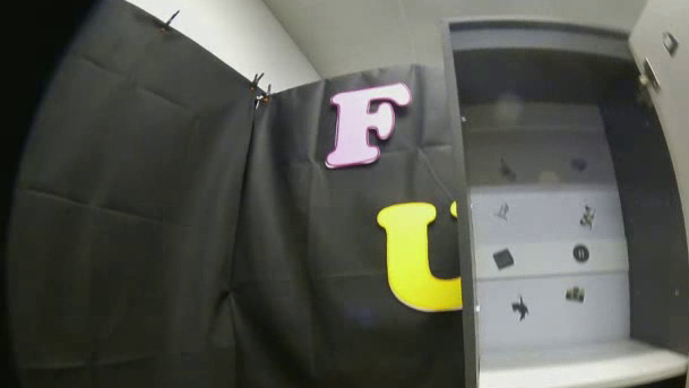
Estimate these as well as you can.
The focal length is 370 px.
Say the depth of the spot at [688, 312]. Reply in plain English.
The spot at [688, 312] lies at roughly 31.9 cm from the camera.
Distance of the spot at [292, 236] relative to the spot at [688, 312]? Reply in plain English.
The spot at [292, 236] lies at a distance from the spot at [688, 312] of about 111.6 cm.
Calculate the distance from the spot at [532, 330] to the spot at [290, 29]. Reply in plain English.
The Euclidean distance from the spot at [532, 330] to the spot at [290, 29] measures 337.2 cm.
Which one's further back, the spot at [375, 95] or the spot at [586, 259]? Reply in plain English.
Between the spot at [586, 259] and the spot at [375, 95], the one that lies farther from the camera is the spot at [375, 95].
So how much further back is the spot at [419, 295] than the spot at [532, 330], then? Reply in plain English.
The spot at [419, 295] sits deeper in the scene than the spot at [532, 330], by 31.0 cm.
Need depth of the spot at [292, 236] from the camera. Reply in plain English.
Measured from the camera, the spot at [292, 236] is 120.4 cm away.
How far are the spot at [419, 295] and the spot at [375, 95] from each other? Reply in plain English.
The spot at [419, 295] and the spot at [375, 95] sit about 83.1 cm from each other.
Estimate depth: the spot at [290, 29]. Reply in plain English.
Looking through the camera, the spot at [290, 29] is about 306.3 cm away.
